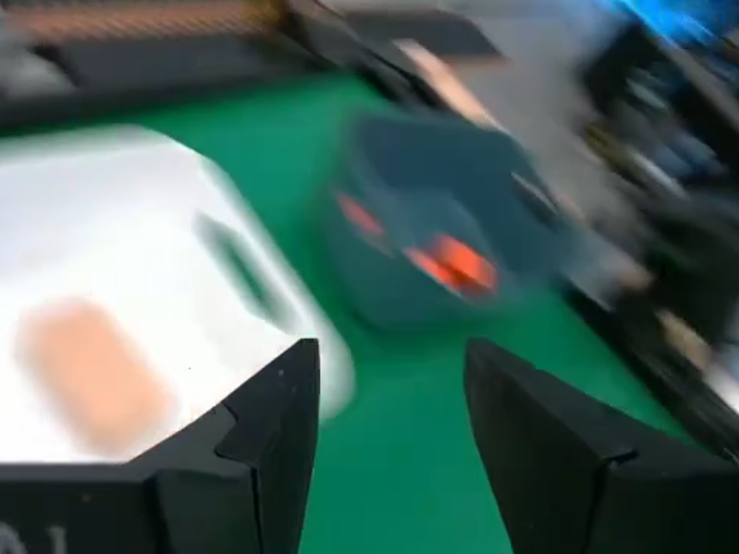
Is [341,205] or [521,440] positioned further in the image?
[341,205]

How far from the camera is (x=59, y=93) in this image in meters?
0.273

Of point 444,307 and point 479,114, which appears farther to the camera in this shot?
point 479,114

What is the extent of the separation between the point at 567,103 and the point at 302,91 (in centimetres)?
305.4

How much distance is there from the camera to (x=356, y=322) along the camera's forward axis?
316 millimetres

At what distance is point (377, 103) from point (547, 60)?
10.908 ft

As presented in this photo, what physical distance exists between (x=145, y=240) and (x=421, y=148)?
0.216 metres

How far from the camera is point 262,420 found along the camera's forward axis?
0.226ft

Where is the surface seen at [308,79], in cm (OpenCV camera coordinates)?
(-5.2, -16.8, 42.2)

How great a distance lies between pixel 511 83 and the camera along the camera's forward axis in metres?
2.795

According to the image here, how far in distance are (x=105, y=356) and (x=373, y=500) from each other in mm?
149

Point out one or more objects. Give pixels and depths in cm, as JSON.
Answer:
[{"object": "dark teal bin", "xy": [445, 231], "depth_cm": 41.0}]

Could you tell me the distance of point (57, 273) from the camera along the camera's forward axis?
211 mm

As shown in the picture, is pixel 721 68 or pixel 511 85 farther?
pixel 511 85

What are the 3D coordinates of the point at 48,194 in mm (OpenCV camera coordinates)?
(-121, -31, 180)

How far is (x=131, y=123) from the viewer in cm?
30.8

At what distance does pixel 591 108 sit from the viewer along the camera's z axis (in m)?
3.271

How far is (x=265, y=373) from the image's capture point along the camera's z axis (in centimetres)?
8.6
